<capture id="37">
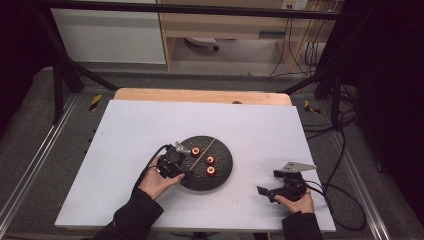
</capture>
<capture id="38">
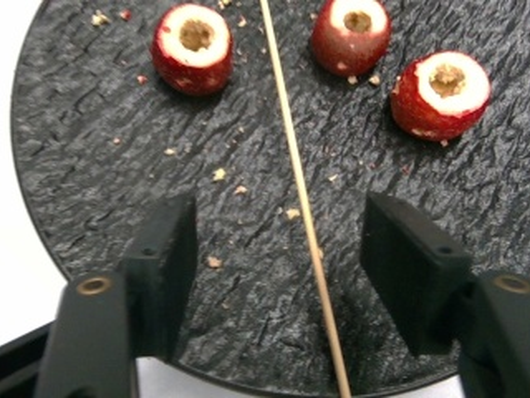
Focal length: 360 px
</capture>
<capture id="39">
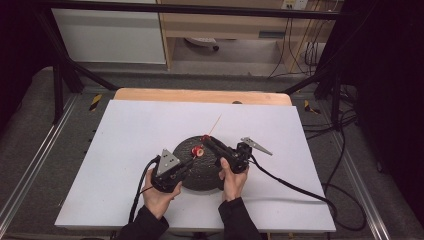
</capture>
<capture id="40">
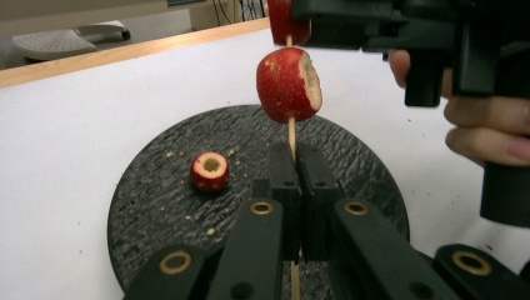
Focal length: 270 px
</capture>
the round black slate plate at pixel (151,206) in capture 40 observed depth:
19 centimeters
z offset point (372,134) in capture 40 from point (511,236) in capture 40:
8 centimeters
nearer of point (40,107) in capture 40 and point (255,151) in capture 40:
point (255,151) in capture 40
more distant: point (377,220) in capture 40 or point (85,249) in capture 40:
point (85,249) in capture 40
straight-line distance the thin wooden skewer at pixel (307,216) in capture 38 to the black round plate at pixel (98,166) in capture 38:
7 centimeters
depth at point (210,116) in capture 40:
26 centimeters
